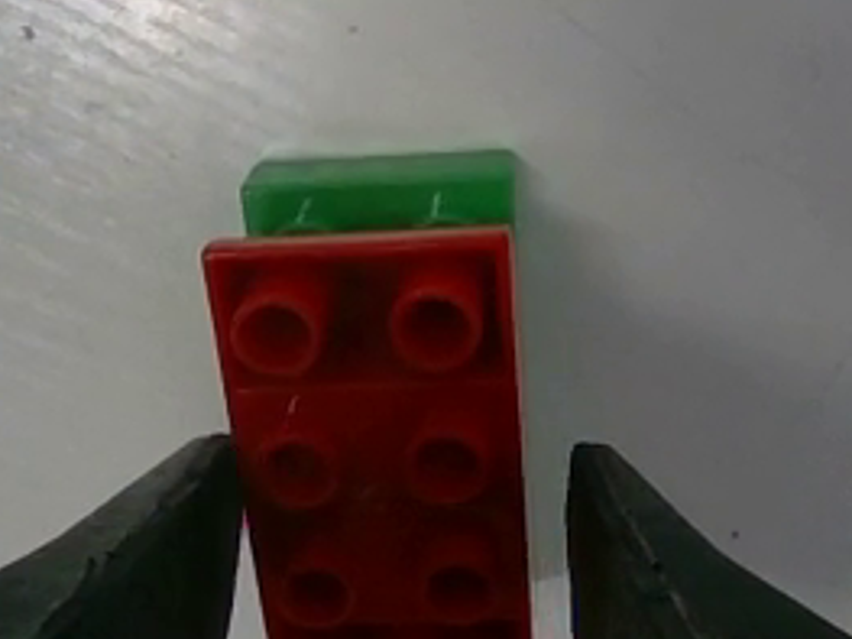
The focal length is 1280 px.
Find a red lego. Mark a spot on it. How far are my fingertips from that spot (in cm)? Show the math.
Where the fingertips would meet: pixel (398, 473), depth ≈ 14.9 cm
Red lego: pixel (364, 345), depth ≈ 13.3 cm
Ahead = object depth - fingertip depth = 13.3 - 14.9 = -1.6 cm
Right of the fingertips ≈ -0.3 cm
Down from the fingertips ≈ -1.5 cm
Distance = √(ahead² + right² + down²) = √((-1.6)² + (-0.3)² + (-1.5)²) = 2.2 cm
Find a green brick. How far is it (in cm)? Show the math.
Location: (387, 189)
Edge pixels: (244, 199), (513, 186)
Size in pixels = √((513 - 244)² + (199 - 186)²) = 269 px
Actual size ≈ 3.1 cm
Distance from the camera = focal length · actual size / size in pixels = 1280 · 3.1 / 269 = 14.8 cm
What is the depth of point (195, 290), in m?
0.16
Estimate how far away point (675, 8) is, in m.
0.14
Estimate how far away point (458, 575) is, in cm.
14.4
